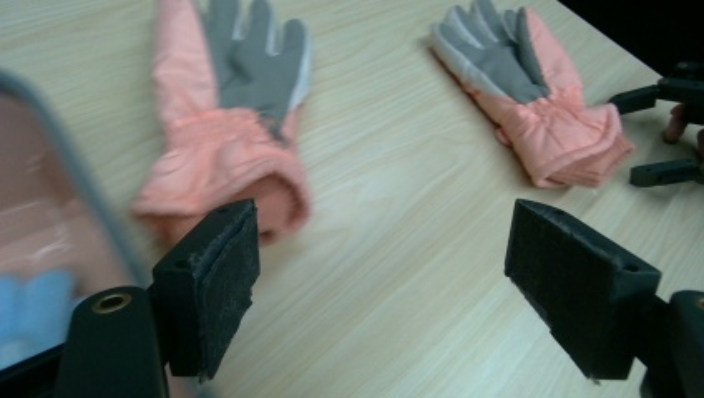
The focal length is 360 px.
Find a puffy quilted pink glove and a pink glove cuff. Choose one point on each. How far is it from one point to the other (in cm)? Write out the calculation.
Puffy quilted pink glove: pixel (500, 52), depth ~ 32.2 cm
Pink glove cuff: pixel (223, 165), depth ~ 18.7 cm
Difference across the image ~ 23.1 cm
Depth difference = 32.2 - 18.7 = 13.5 cm
Distance = sqrt(difference across the image**2 + depth difference**2) = sqrt(23.1**2 + 13.5**2) = 26.8 cm
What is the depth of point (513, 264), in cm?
9.7
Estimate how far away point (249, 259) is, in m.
0.091
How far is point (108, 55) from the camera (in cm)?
26.6
